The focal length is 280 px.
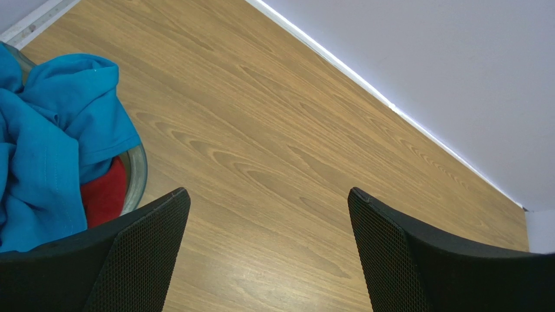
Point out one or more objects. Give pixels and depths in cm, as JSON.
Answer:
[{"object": "teal-blue shirt", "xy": [45, 143], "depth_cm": 21.3}]

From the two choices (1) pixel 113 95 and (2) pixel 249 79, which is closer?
(1) pixel 113 95

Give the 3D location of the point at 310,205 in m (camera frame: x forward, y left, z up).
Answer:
(0.456, -0.050, -0.074)

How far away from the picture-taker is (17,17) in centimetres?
34.0

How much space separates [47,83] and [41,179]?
0.09m

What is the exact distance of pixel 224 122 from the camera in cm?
43.0

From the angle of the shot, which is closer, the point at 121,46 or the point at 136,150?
the point at 136,150

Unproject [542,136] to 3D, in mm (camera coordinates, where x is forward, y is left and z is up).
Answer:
(613, -578, 51)

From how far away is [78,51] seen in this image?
0.36 metres

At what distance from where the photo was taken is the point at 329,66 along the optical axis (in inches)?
23.19

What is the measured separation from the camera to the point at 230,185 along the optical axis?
0.40 m

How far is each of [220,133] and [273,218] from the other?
0.489ft

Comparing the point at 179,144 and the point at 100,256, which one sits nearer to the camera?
the point at 100,256

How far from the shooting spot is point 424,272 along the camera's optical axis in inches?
2.87

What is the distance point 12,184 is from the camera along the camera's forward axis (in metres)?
0.20

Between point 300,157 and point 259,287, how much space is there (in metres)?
0.21

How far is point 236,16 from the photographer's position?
0.51 m

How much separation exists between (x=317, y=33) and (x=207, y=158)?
36.1 centimetres
